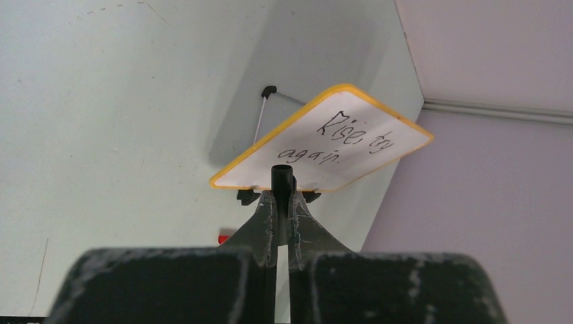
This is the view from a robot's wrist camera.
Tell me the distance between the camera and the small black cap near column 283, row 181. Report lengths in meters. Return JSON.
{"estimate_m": 0.140}
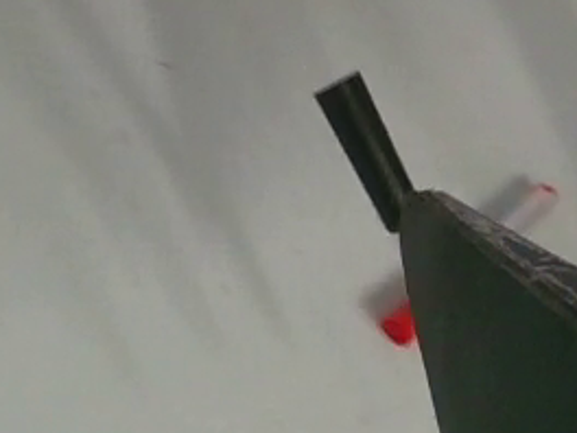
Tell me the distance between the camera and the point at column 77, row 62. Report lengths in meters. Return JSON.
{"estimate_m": 0.316}
